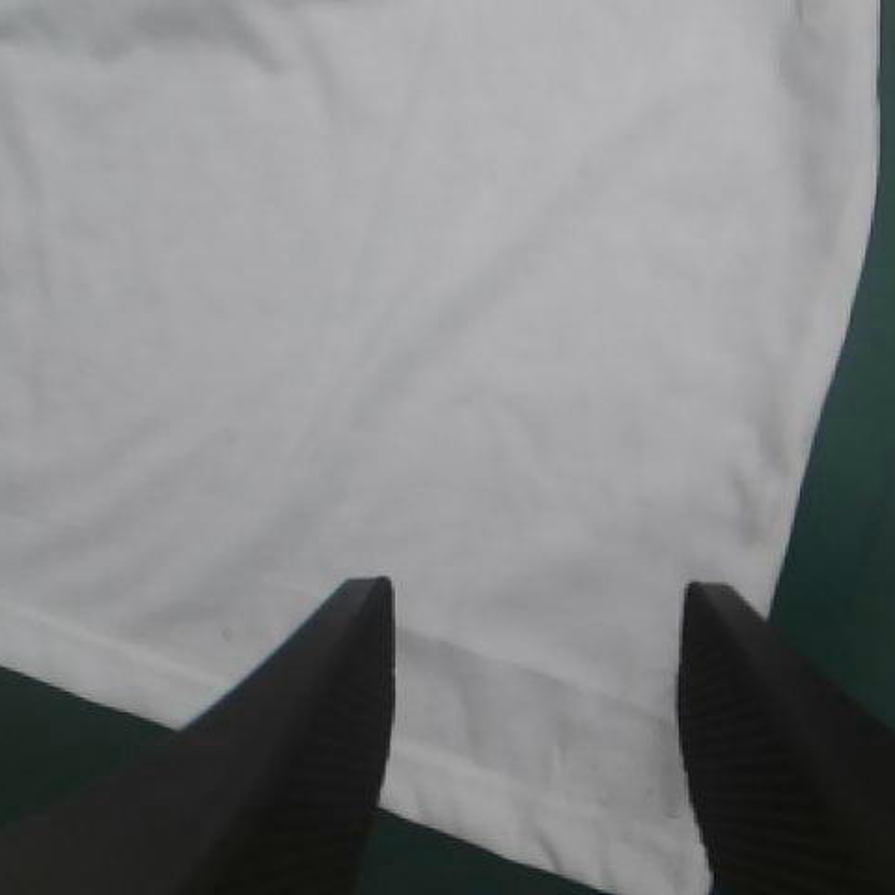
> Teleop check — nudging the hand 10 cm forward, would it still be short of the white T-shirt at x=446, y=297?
Yep
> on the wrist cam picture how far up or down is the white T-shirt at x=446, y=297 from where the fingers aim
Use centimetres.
Up 0.2 cm
